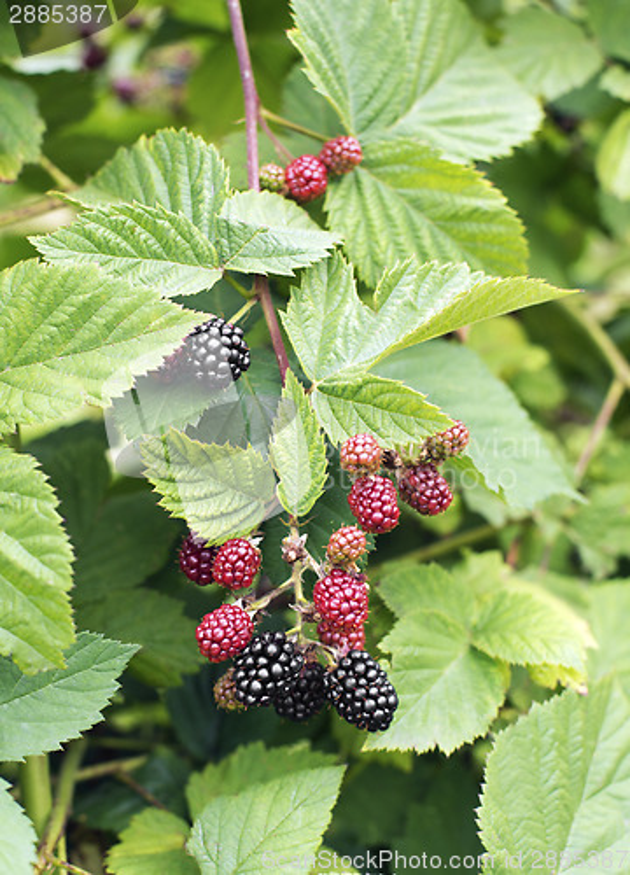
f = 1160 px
need width of the ripe black blackberry @ (361, 692)
In millimetres, please.
22 millimetres
Would you say the red berry @ (342, 599) is wider than 37 millimetres?
[1] Yes [2] No
2
Estimate the camera's range to the ripe black blackberry @ (361, 692).
[1] 507 millimetres [2] 189 millimetres [3] 309 millimetres
3
